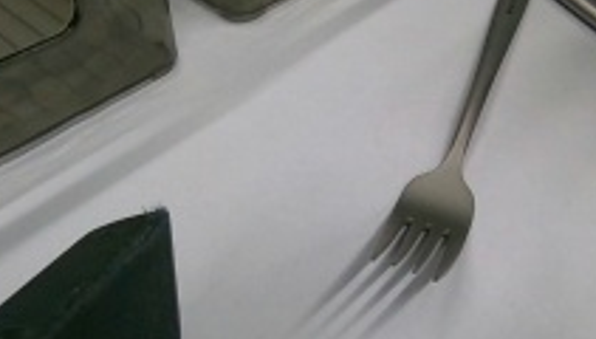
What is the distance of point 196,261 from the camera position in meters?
0.18

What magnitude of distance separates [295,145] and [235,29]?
0.227 feet

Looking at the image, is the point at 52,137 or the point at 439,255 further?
the point at 52,137

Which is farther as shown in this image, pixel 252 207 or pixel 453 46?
pixel 453 46

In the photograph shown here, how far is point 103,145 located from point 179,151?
25 mm

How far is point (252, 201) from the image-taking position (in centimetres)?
19.2

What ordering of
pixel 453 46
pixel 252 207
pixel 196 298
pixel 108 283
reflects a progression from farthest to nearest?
pixel 453 46, pixel 252 207, pixel 196 298, pixel 108 283

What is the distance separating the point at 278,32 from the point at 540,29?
11.0 cm

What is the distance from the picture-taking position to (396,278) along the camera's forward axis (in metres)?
0.17

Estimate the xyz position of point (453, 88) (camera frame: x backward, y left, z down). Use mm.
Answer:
(-227, -59, -30)

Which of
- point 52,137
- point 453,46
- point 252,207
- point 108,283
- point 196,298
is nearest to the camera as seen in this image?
point 108,283

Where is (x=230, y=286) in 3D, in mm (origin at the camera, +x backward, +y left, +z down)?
(-171, 18, 32)

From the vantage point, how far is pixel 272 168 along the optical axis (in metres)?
0.20

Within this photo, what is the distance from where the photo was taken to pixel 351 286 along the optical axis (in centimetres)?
17.0

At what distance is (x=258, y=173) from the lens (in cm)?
20.0

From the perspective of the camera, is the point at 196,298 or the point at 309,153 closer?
the point at 196,298

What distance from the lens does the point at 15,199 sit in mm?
194

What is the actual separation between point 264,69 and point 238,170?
52mm

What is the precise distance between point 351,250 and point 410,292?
0.85 inches

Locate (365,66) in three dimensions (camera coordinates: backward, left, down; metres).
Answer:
(-0.237, -0.027, -0.039)

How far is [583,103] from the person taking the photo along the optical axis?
8.71 inches

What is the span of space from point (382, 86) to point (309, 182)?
0.179ft

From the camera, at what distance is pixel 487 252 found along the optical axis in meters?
0.18
